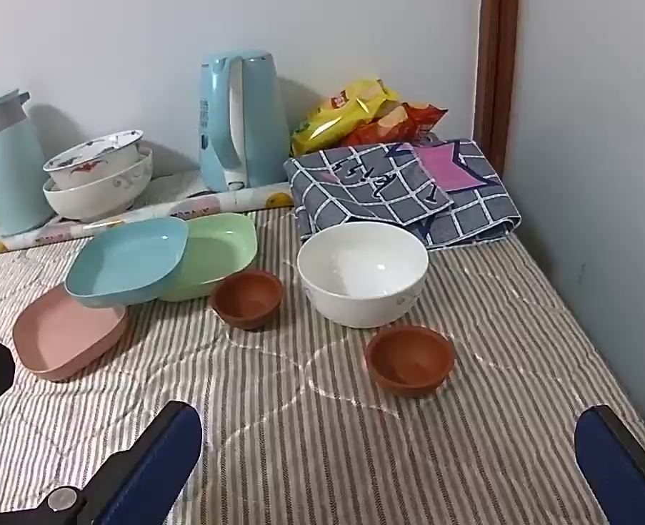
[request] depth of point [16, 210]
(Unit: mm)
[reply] 622 mm.
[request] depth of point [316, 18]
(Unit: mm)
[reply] 651 mm.
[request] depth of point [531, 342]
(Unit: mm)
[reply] 377 mm.
